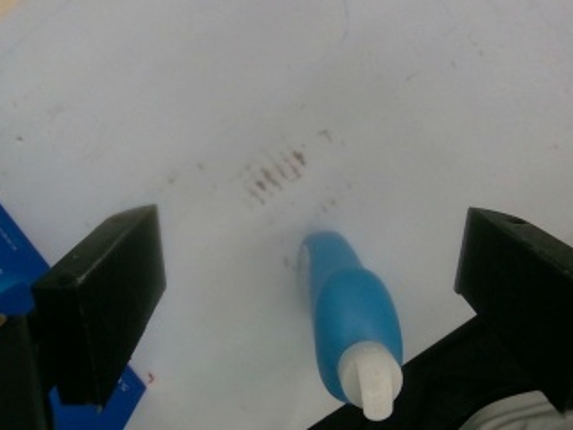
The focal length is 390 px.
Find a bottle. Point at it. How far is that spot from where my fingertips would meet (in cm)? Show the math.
Where the fingertips would meet: pixel (305, 241), depth ≈ 11.4 cm
Bottle: pixel (355, 319), depth ≈ 22.5 cm
Forward = object depth − fingertip depth = 22.5 − 11.4 = 11.1 cm
Right of the fingertips ≈ 3.8 cm
Down from the fingertips ≈ 5.3 cm
Total distance = √(forward² + right² + down²) = √(11.1² + 3.8² + 5.3²) = 12.9 cm
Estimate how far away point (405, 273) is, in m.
0.391
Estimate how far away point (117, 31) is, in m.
0.357
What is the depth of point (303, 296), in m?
0.393
